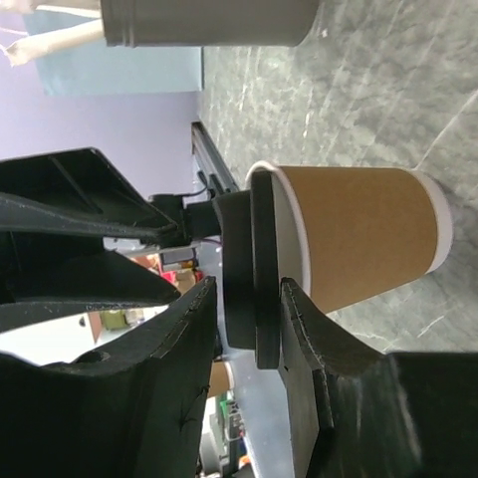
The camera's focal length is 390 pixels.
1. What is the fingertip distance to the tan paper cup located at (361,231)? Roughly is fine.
2 inches
